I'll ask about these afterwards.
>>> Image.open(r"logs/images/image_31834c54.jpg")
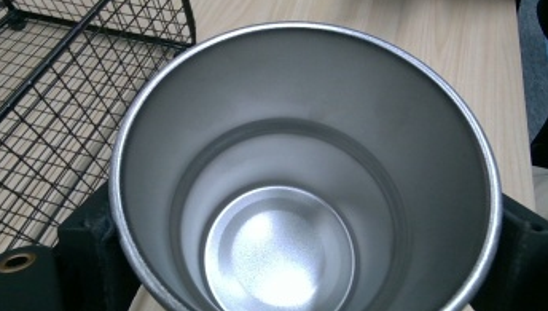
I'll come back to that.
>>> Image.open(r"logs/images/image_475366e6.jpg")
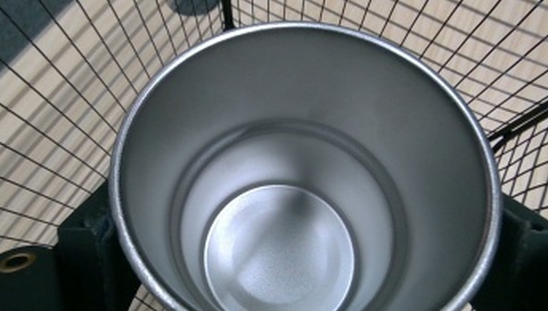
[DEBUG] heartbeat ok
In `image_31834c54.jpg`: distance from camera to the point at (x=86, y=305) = 67 millimetres
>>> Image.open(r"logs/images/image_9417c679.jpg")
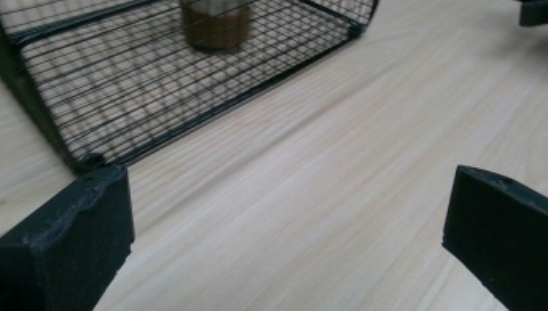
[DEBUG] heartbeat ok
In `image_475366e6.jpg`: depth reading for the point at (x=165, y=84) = 72 millimetres
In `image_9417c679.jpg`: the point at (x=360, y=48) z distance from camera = 370 millimetres
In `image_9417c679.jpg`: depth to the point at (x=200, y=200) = 217 millimetres
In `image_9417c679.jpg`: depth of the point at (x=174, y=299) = 174 millimetres
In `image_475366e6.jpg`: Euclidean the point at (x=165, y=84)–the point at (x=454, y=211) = 65 millimetres
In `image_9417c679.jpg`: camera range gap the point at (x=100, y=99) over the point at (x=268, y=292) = 90 millimetres
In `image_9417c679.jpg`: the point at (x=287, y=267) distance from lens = 192 millimetres
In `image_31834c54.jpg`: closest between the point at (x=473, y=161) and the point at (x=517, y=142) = the point at (x=473, y=161)
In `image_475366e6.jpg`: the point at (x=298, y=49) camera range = 82 millimetres
